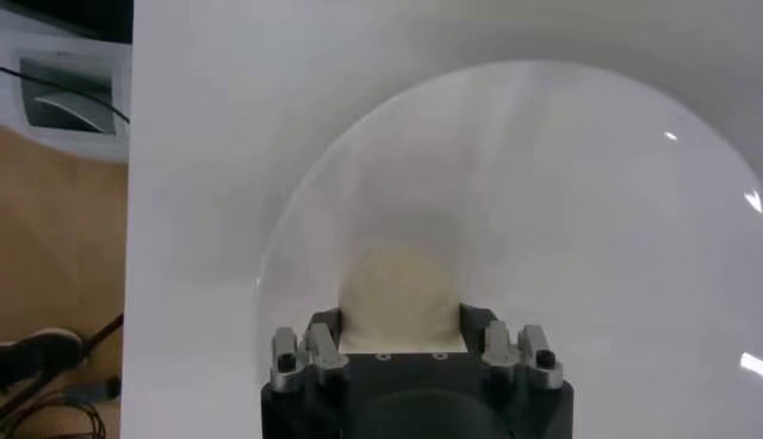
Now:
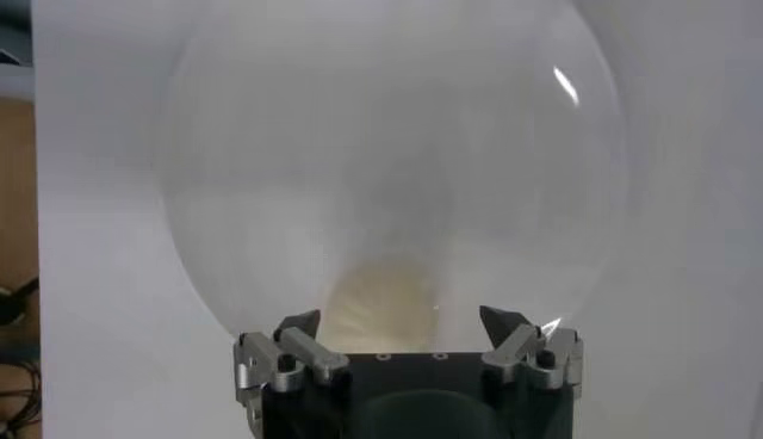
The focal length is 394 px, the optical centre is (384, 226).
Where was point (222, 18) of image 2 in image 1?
[325, 169]
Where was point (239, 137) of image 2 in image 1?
[335, 288]
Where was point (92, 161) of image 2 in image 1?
[180, 306]
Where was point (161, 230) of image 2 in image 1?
[247, 379]
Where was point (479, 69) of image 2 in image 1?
[609, 209]
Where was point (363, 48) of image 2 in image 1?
[475, 190]
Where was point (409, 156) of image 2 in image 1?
[523, 305]
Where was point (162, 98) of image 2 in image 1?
[254, 241]
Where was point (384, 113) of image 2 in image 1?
[496, 259]
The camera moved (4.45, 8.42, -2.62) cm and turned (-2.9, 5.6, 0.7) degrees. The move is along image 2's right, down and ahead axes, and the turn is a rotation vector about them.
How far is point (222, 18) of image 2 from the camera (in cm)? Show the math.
In image 1: (325, 169)
Lens distortion: small
Corrected for the turn = (325, 169) rotated by (2.9, -5.6, -0.7) degrees = (283, 148)
Parallax in y = 148 - 18 = 130 px
Pixels from centre = 148 - 226 = -78 px
Depth = (focal length * move down - pixels from centre * move ahead) / parallax = (394 * 8.42 - (-78) * (-2.62)) / 130 = (3317.48 - 204.36) / 130 = 3113.12 / 130 = 23.9 cm
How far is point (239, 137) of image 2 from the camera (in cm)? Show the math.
In image 1: (335, 288)
Lens distortion: small
Corrected for the turn = (335, 288) rotated by (2.9, -5.6, -0.7) degrees = (296, 269)
Parallax in y = 269 - 137 = 132 px
Pixels from centre = 269 - 226 = 43 px
Depth = (focal length * move down - pixels from centre * move ahead) / parallax = (394 * 8.42 - 43 * (-2.62)) / 132 = (3317.48 - (-112.66)) / 132 = 3430.14 / 132 = 26.0 cm
